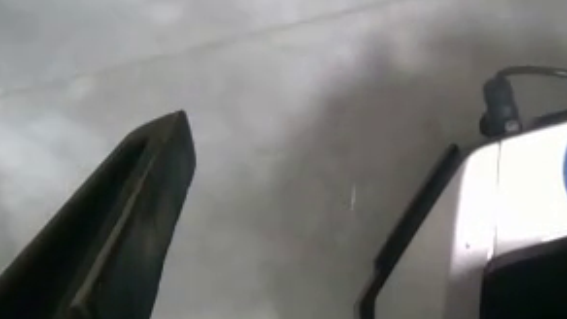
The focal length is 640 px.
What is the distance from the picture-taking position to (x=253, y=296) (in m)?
0.72

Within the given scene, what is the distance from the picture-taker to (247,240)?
71.6 cm

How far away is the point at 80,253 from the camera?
10.8cm

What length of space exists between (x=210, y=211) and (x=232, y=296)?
0.324 ft

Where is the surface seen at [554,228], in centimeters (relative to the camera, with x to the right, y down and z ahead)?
(20.4, 5.2, 45.2)

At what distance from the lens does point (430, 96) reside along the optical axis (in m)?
0.70

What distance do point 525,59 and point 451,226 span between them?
0.32 metres

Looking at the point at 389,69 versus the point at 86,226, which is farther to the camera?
the point at 389,69

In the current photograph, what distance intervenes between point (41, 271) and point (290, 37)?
0.62m

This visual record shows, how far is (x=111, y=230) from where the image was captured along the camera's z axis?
111mm

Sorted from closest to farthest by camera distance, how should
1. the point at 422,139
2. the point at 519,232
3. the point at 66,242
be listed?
1. the point at 66,242
2. the point at 519,232
3. the point at 422,139

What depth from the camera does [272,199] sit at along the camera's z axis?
71.3cm

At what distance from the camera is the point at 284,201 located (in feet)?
2.34

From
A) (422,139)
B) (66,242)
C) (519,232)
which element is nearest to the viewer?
(66,242)

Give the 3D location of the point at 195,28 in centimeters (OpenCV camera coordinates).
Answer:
(-9.4, -14.3, 71.2)

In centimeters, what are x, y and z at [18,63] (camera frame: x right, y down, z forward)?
(-27.8, -10.2, 72.2)

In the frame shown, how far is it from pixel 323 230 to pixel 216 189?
126 millimetres

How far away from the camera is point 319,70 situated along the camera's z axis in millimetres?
706

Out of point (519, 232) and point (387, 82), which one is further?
point (387, 82)

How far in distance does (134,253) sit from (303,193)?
1.961ft

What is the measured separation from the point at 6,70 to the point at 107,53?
106 mm

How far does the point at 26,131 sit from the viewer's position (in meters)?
0.72

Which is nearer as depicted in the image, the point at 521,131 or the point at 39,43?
the point at 521,131
